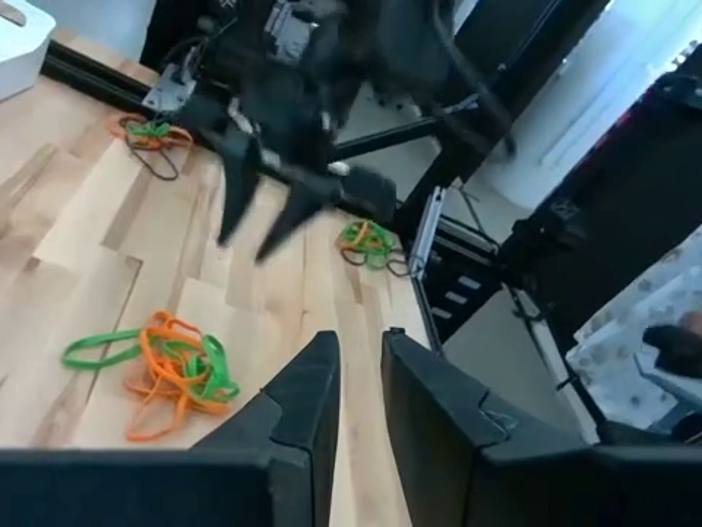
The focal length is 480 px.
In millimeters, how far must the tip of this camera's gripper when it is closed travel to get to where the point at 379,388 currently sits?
413

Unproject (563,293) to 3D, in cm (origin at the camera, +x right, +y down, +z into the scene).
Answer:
(129.4, 18.4, 298.1)

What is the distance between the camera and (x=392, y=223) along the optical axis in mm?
809

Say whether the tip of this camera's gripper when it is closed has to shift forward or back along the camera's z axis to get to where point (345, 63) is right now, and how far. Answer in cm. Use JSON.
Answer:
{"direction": "forward", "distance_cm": 22.4}

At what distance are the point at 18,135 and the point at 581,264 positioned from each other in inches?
117.43

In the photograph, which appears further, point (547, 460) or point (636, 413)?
point (636, 413)

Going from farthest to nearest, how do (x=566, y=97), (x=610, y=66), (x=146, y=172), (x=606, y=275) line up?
(x=566, y=97) > (x=610, y=66) > (x=606, y=275) > (x=146, y=172)

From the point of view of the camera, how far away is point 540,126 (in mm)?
4513

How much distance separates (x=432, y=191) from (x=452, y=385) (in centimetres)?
71.9

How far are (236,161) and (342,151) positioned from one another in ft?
1.22

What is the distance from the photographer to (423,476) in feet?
0.25

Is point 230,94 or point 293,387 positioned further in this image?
point 230,94

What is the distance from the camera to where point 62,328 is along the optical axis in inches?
14.02

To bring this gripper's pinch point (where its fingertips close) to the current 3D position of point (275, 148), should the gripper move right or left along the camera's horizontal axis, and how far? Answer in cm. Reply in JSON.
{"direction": "left", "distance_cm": 6.0}

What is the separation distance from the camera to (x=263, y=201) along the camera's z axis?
2.184ft

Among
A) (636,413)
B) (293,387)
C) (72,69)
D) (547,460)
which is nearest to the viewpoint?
(547,460)

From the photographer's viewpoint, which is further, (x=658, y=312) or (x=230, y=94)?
(x=658, y=312)

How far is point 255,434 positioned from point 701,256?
8.518 feet

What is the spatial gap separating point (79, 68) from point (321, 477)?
74.0 centimetres

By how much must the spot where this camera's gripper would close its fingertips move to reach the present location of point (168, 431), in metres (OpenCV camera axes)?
(-0.139, 0.105, 0.233)

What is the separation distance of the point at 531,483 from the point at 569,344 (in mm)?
2975

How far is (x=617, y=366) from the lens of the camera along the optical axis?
7.614 ft

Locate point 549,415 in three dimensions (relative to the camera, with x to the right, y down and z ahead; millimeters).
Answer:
(970, 745, 2383)

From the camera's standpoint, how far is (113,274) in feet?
1.39

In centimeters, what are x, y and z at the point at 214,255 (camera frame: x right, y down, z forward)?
(-15.3, -0.9, 51.9)

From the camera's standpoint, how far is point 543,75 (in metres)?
0.67

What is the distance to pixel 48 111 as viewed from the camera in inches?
21.50
